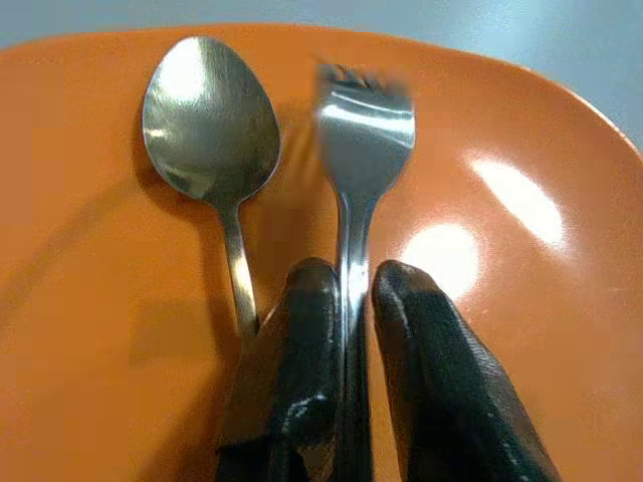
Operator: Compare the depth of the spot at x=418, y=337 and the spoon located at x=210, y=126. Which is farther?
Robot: The spoon located at x=210, y=126 sits farther back.
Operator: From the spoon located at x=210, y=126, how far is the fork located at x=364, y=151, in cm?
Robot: Just about 4.6 cm.
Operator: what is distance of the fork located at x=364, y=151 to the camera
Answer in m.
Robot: Roughly 0.113 m from the viewpoint.
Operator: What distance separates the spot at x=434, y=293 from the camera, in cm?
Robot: 7.8 cm or so.
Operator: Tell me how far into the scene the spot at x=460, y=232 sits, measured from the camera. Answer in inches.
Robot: Roughly 4.9 in from the viewpoint.
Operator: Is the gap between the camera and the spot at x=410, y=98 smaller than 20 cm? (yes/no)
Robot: Yes.
